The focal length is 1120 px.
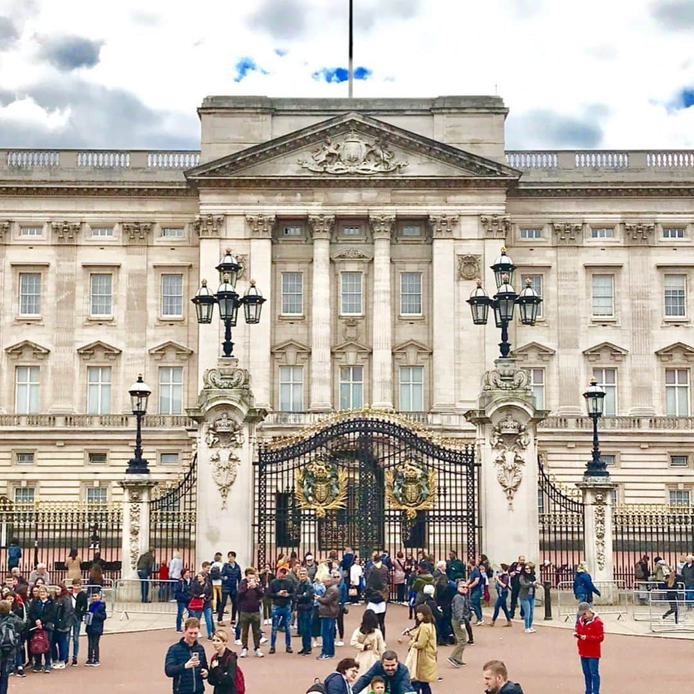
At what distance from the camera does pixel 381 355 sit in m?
51.4

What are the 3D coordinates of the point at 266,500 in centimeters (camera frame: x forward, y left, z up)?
(2716, 195, -372)

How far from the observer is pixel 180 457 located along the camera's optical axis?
172 feet

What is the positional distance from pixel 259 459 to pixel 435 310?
2600cm

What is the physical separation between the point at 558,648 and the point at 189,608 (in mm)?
6901

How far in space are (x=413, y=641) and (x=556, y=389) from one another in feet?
129

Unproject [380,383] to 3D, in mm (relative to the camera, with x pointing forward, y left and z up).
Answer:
(51156, -1506, -1681)

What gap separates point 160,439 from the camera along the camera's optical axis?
173 feet

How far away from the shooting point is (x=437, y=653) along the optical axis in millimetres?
20312

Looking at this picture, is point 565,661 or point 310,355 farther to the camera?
point 310,355

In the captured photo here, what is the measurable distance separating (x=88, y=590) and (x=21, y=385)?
3314cm

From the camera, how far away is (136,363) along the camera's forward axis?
53.6 metres

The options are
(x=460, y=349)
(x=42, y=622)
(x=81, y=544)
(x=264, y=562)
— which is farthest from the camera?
(x=460, y=349)

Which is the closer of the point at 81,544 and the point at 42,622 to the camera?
the point at 42,622

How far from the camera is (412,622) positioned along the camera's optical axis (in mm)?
23719

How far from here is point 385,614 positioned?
23.5m

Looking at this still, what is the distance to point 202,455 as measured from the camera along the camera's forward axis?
1052 inches

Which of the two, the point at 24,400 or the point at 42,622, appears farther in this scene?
the point at 24,400

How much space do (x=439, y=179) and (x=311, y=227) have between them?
6.32m

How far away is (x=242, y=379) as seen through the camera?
27578mm

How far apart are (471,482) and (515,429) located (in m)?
1.92

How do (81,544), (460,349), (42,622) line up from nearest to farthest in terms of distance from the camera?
(42,622) → (81,544) → (460,349)

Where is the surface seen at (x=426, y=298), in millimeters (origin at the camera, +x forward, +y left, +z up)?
(52688, -3719, 2274)
